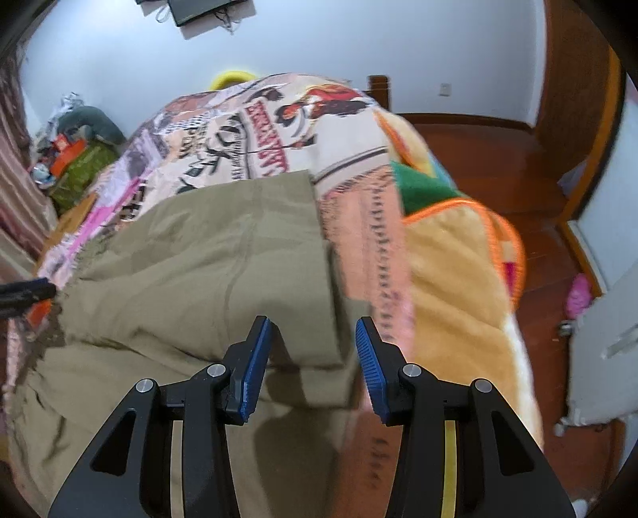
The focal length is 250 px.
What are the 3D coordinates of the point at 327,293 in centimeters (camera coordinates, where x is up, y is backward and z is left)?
(-1.5, -13.2, -0.8)

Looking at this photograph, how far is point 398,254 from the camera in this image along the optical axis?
0.18 m

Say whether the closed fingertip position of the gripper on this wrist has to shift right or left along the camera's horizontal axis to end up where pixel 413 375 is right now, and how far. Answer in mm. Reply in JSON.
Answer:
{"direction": "right", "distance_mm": 33}

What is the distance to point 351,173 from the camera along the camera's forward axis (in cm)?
24.3

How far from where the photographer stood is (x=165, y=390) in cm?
6.6

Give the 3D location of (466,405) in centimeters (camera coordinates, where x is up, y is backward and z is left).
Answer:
(-4.6, -5.9, -5.1)

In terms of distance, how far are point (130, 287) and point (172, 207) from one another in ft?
0.46

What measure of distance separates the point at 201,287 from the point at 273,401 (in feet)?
0.27

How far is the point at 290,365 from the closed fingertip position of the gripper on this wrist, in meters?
0.03

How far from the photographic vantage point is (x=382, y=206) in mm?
212

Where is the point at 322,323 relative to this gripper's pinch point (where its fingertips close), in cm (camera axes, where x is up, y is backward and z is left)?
(0.6, 0.2, -0.5)

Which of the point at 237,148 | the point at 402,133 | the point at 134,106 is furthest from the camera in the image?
the point at 134,106

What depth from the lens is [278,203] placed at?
0.764 feet

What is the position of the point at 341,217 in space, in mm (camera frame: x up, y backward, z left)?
(44, -226, -28)

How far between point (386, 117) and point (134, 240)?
1.197 feet

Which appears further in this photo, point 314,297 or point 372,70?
point 372,70

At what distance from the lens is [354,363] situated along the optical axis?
13.3 centimetres

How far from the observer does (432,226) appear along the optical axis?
7.38 inches

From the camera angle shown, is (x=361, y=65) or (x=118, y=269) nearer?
(x=118, y=269)

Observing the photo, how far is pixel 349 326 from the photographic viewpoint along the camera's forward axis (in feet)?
0.47

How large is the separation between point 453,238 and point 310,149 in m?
0.20

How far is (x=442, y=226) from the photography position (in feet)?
0.61

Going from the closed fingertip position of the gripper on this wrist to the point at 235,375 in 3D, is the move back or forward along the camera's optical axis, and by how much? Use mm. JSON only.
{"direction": "back", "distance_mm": 55}

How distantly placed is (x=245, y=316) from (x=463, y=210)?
7.58 inches

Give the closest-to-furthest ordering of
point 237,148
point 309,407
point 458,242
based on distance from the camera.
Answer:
point 309,407
point 458,242
point 237,148

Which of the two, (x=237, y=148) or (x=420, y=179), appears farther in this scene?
(x=237, y=148)

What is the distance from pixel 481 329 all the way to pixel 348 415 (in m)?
0.11
